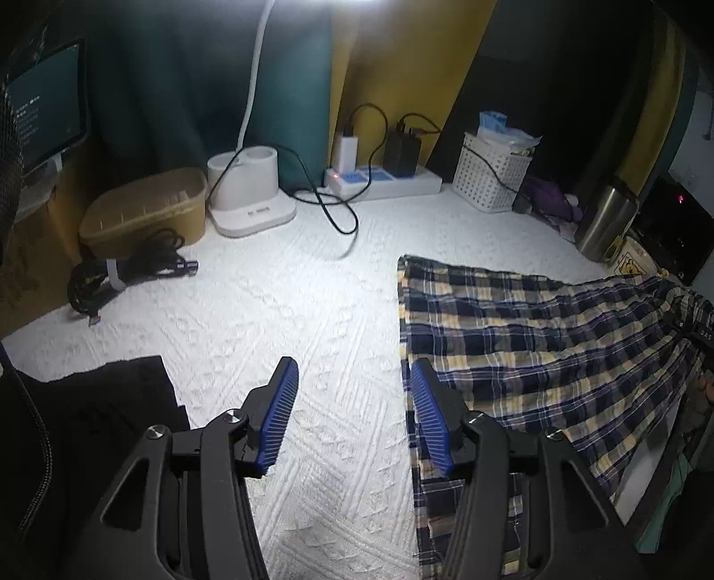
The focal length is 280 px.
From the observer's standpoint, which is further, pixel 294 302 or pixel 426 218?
pixel 426 218

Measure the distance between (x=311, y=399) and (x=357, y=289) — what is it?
0.116m

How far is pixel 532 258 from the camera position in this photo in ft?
1.128

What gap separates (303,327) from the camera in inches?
8.76

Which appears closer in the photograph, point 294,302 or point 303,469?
point 303,469

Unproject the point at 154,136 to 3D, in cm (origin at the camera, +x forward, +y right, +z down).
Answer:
(22.8, -24.6, -19.5)

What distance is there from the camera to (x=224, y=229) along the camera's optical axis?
283 mm

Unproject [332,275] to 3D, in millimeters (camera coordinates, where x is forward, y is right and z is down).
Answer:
(268, -21, -19)

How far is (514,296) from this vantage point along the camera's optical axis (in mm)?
268

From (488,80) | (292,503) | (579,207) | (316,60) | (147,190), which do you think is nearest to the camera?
(292,503)

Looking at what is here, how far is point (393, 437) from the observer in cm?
17.1

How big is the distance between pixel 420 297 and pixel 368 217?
0.486 ft

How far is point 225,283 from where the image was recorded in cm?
24.0

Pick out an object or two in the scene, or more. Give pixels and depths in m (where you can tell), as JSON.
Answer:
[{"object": "steel flask", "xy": [607, 223]}, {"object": "white-covered desk", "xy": [276, 312], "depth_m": 0.228}, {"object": "power strip", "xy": [383, 183], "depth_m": 0.377}, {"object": "plaid pants", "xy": [535, 339], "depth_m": 0.222}, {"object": "white basket", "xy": [491, 179], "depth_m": 0.372}]

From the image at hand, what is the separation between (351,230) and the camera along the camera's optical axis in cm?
32.6

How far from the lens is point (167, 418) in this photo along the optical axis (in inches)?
5.55

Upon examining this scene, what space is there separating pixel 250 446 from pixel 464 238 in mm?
356

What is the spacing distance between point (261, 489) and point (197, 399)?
78mm
